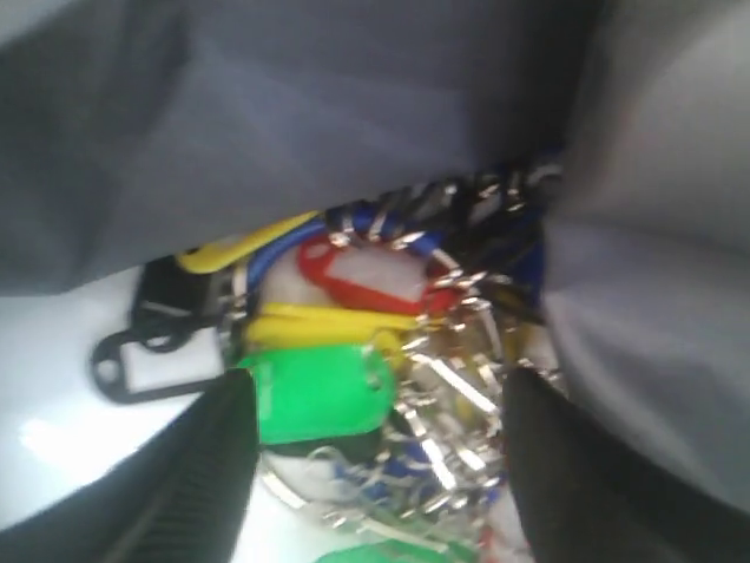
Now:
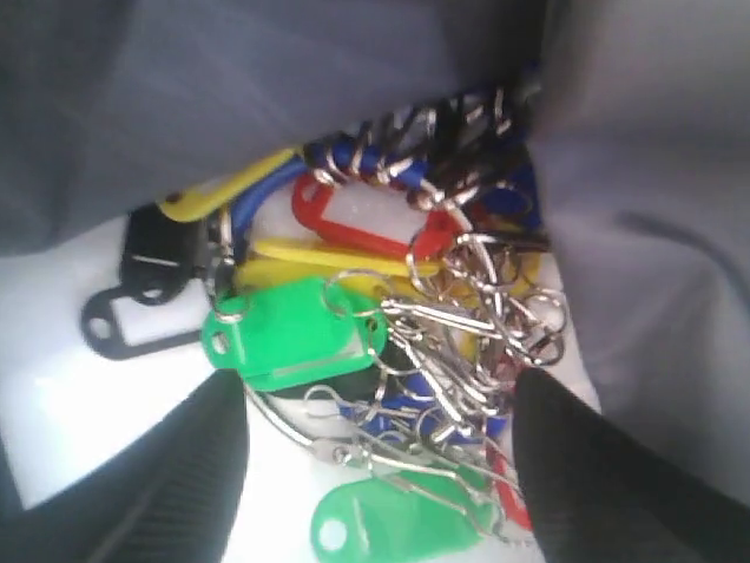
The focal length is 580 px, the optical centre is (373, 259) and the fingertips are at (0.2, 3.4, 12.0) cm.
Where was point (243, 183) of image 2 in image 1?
[262, 240]
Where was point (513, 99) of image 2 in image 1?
[524, 185]
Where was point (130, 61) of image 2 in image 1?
[174, 122]
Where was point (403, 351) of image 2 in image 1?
[404, 418]
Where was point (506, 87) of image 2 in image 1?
[523, 169]
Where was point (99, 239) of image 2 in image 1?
[110, 286]
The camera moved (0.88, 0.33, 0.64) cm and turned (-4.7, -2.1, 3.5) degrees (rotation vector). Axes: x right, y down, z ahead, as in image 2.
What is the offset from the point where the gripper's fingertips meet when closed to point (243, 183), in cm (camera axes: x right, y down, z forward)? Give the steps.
In image 1: (262, 240)
Lens distortion: small
With the camera's turn undone = (262, 240) rotated by (4.7, 2.1, -3.5) degrees = (281, 199)
Shift in x = 281 - 243 = 38 px
Pixels from centre = 281 - 373 = -92 px
Depth = (focal length * move right - pixels from centre * move ahead) / shift = (580 * 0.88 - (-92) * 0.64) / 38 = (510.4 - (-58.88)) / 38 = 569.28 / 38 = 15.0 cm
Right of the camera = (x - centre x) * depth / focal length = (243 - 373) * 15.0 / 580 = -3.4 cm
Down from the camera = (y - centre y) * depth / focal length = (183 - 259) * 15.0 / 580 = -2.0 cm
From the fingertips = (right, down, depth) - fingertips = (-3.4, -2.0, 15.0) - (0.2, 3.4, 12.0) = (-3.6, -5.4, 3.0) cm
Would the fingertips close on that exact spot? no
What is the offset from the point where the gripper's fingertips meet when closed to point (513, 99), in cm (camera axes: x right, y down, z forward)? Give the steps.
In image 1: (524, 185)
Lens distortion: small
With the camera's turn undone = (524, 185) rotated by (4.7, 2.1, -3.5) degrees = (543, 125)
Shift in x = 543 - 513 = 30 px
Pixels from centre = 543 - 373 = 170 px
Depth = (focal length * move right - pixels from centre * move ahead) / shift = (580 * 0.88 - 170 * 0.64) / 30 = (510.4 - 108.8) / 30 = 401.6 / 30 = 13.4 cm
Right of the camera = (x - centre x) * depth / focal length = (513 - 373) * 13.4 / 580 = 3.2 cm
Down from the camera = (y - centre y) * depth / focal length = (99 - 259) * 13.4 / 580 = -3.7 cm
From the fingertips = (right, down, depth) - fingertips = (3.2, -3.7, 13.4) - (0.2, 3.4, 12.0) = (3.0, -7.1, 1.4) cm
Would the fingertips close on that exact spot? no
